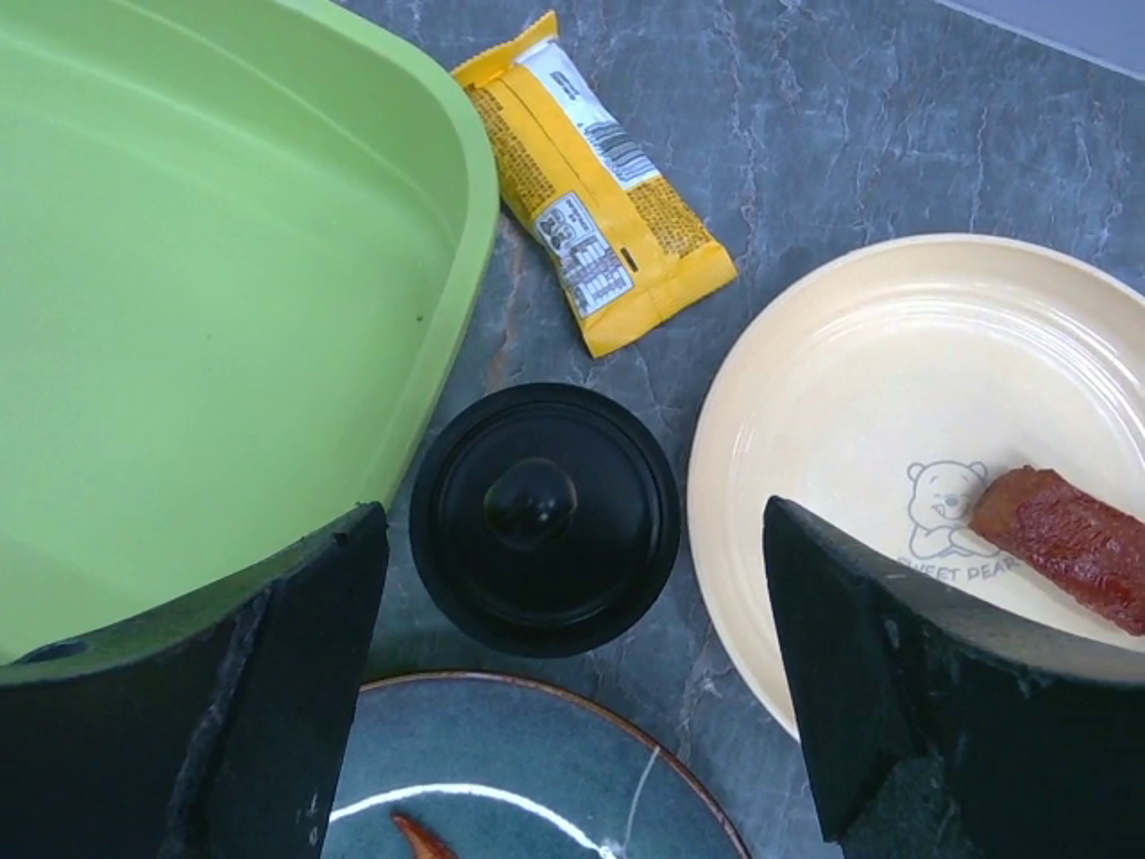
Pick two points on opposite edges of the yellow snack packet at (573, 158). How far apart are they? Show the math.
Physical span ≈ 13.0 cm
Edges: (505, 43), (668, 319)
Apparent span = sqrt((668 - 505)^2 + (319 - 43)^2) = 321 px
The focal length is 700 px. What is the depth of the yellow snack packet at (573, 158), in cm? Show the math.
Depth = focal length * physical span / apparent span = 700 * 13.0 / 321 = 28.3 cm
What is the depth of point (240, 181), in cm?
28.8
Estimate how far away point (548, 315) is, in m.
0.28
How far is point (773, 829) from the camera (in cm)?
24.3
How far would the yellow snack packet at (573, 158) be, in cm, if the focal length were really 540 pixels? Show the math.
Depth = focal length * physical span / apparent span = 540 * 13.0 / 321 = 21.9 cm
